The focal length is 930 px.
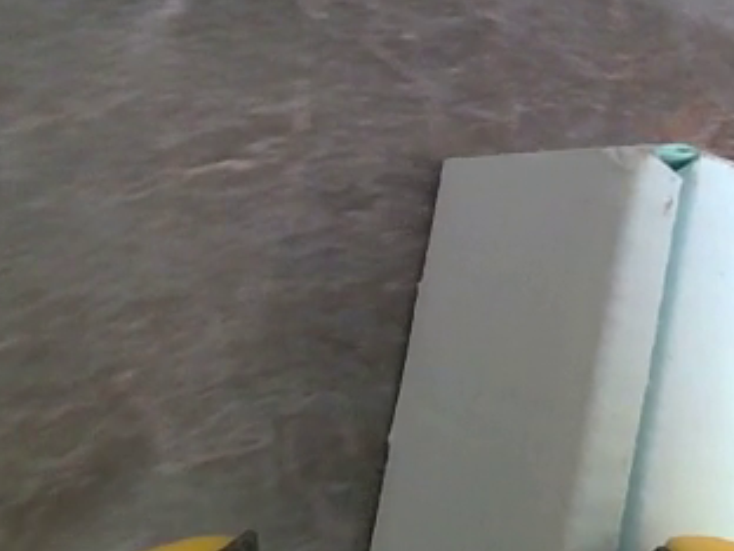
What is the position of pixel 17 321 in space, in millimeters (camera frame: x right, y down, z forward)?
(-37, 5, 101)

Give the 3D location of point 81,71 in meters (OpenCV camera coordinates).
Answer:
(-0.031, -0.022, 0.102)

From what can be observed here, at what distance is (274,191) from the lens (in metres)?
0.114

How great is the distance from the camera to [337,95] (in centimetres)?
11.6

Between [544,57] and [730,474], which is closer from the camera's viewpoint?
[730,474]

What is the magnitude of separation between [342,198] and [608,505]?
51 millimetres

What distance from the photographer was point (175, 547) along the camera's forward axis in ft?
0.293

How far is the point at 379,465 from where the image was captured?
0.408 ft

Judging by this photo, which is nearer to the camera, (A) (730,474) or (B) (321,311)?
(A) (730,474)

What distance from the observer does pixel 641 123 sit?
0.141 m

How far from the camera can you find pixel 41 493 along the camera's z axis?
0.104 meters

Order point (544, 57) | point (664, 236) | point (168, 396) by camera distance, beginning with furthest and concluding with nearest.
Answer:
1. point (544, 57)
2. point (168, 396)
3. point (664, 236)

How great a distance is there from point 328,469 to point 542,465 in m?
0.036

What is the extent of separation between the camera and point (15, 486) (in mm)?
103

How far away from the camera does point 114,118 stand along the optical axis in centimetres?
10.4

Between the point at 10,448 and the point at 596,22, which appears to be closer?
the point at 10,448

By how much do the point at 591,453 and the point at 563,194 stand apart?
2.7 cm

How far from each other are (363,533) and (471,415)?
0.029 m

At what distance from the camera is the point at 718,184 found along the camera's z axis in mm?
92

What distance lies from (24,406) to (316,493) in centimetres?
3.8

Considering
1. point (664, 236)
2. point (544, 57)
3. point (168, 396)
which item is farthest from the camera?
point (544, 57)

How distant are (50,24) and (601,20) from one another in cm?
7.8

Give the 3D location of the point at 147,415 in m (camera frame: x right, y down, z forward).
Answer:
(-0.025, 0.016, 0.109)
